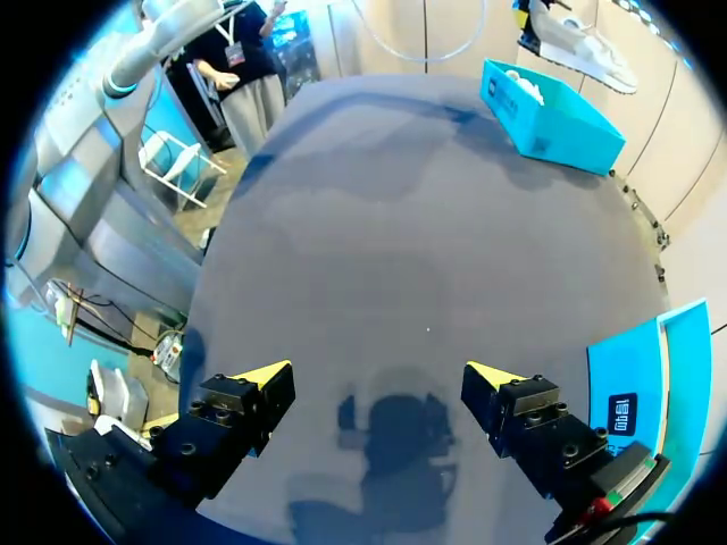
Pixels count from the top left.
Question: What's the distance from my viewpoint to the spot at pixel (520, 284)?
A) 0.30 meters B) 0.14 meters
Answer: A

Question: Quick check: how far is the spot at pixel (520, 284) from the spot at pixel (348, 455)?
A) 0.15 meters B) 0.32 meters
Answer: B

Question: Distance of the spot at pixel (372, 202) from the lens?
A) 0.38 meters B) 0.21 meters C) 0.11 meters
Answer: A

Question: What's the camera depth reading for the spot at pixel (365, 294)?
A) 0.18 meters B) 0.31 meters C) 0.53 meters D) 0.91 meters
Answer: B

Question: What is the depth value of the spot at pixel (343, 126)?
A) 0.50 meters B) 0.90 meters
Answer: A

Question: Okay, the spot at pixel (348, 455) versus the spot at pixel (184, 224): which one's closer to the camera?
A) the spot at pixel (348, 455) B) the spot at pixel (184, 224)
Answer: A

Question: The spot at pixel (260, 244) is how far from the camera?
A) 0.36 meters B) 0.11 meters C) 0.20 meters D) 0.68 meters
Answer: A

